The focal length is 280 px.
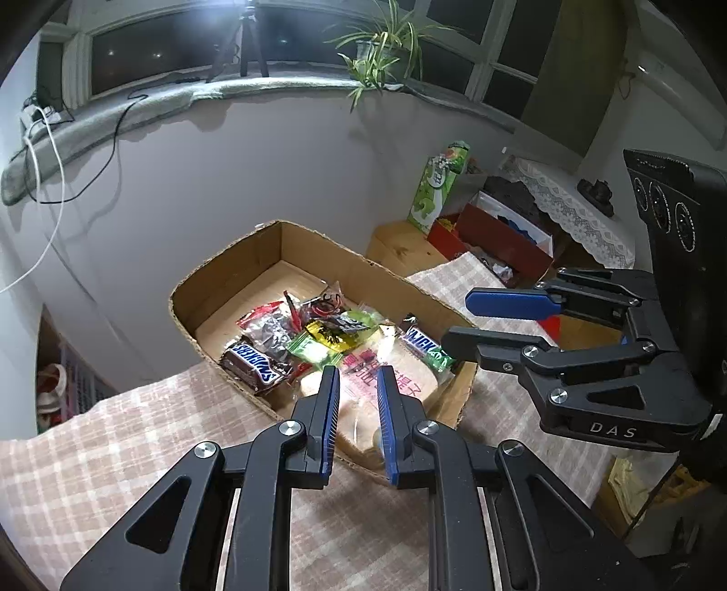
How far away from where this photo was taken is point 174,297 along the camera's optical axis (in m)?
0.212

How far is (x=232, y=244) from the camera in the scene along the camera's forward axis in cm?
26.1

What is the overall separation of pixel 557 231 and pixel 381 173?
0.821 metres

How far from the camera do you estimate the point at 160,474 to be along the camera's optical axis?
160 millimetres

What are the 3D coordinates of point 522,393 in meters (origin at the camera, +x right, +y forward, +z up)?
(0.199, 0.284, -0.112)

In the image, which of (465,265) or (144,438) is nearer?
(144,438)

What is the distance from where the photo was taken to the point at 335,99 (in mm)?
471

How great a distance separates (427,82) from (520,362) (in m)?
1.867

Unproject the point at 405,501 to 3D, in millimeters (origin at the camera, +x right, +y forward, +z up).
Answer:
(40, 195, -172)

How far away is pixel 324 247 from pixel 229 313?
0.415 ft

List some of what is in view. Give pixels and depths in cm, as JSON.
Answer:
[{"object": "open cardboard box", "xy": [213, 281], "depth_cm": 25.8}, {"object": "wooden stool", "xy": [404, 245], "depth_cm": 83.6}]

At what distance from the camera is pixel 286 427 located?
0.257ft

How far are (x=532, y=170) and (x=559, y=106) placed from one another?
16.40 inches

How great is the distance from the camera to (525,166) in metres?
0.937

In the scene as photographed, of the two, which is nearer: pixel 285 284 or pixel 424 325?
pixel 424 325

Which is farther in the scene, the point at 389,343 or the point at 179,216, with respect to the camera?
the point at 179,216

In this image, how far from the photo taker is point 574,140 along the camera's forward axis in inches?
43.74

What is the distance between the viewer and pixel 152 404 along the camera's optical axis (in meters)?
0.197
